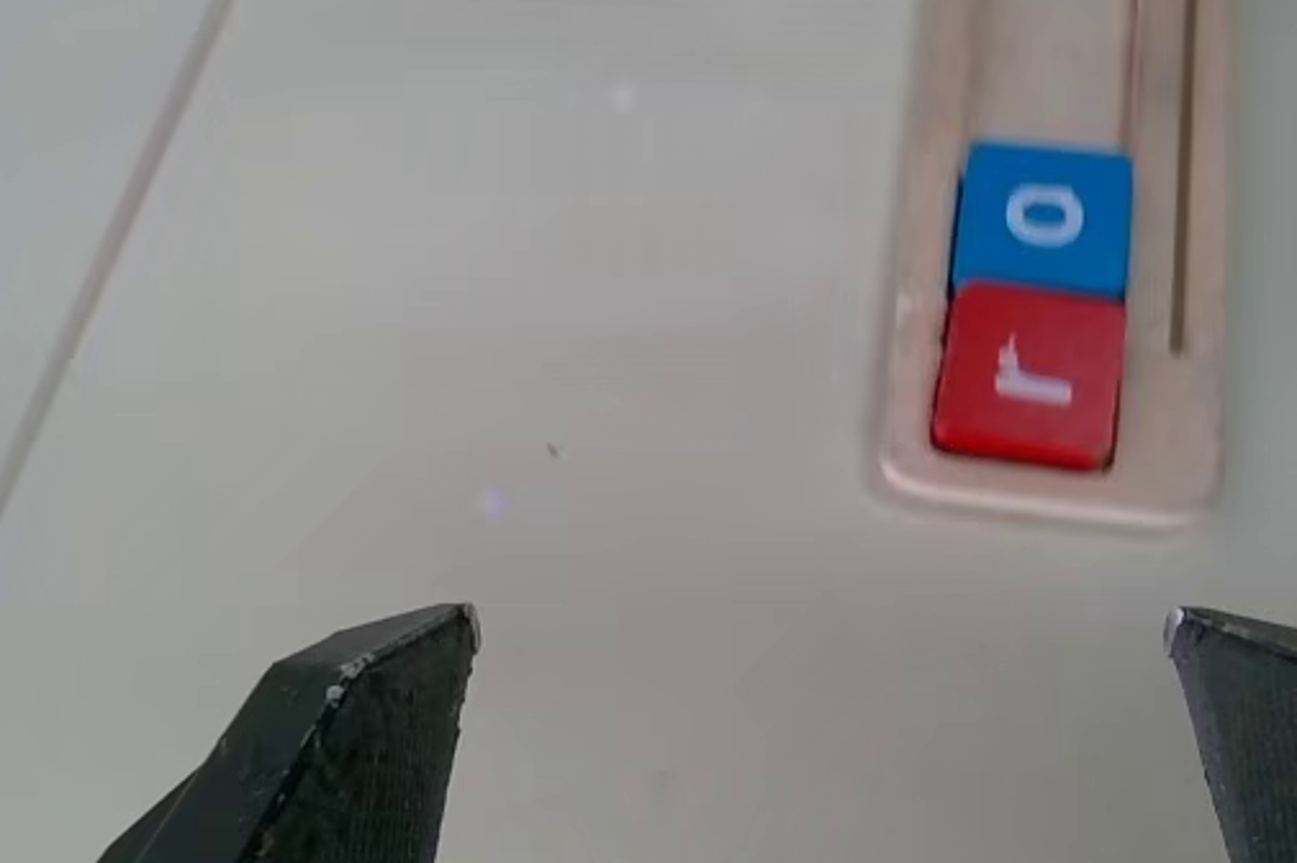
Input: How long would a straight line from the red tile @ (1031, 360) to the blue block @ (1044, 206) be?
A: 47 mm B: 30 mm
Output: B
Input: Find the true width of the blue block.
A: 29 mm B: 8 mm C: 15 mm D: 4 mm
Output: A
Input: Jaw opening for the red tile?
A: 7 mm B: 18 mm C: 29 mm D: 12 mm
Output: C
